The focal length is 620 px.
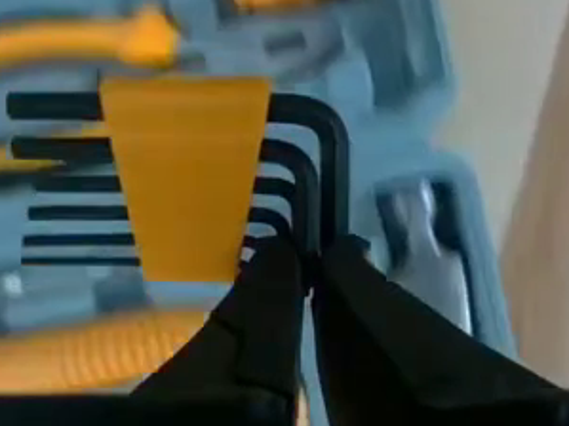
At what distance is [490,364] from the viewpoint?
0.221 feet

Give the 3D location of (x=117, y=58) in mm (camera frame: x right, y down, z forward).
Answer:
(-58, -54, 212)

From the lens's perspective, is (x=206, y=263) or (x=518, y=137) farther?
(x=518, y=137)

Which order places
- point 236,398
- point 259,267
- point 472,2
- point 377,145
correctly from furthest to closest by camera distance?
point 472,2 → point 377,145 → point 259,267 → point 236,398

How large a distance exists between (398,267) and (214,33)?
0.101 metres

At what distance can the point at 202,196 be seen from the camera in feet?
0.340

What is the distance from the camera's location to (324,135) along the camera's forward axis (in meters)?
0.104

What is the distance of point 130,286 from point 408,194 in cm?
10.0

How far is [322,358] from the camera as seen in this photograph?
0.094m

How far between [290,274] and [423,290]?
0.128 meters

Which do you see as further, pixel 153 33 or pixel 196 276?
pixel 153 33

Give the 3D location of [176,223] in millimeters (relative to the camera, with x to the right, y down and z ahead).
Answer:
(-18, 2, 105)

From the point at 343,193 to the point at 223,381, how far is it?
5.2cm

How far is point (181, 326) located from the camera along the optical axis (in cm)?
21.0

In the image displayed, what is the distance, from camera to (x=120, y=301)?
21.7 cm

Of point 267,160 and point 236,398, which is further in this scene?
point 267,160

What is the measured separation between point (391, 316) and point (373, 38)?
0.157 meters

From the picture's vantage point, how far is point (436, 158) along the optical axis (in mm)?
206

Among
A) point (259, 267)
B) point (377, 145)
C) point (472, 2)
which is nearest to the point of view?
point (259, 267)

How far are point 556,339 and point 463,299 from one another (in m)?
0.047

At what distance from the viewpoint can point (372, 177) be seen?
207 millimetres

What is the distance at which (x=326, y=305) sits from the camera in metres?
0.089

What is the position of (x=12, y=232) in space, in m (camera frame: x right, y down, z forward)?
(-0.092, 0.007, 0.208)
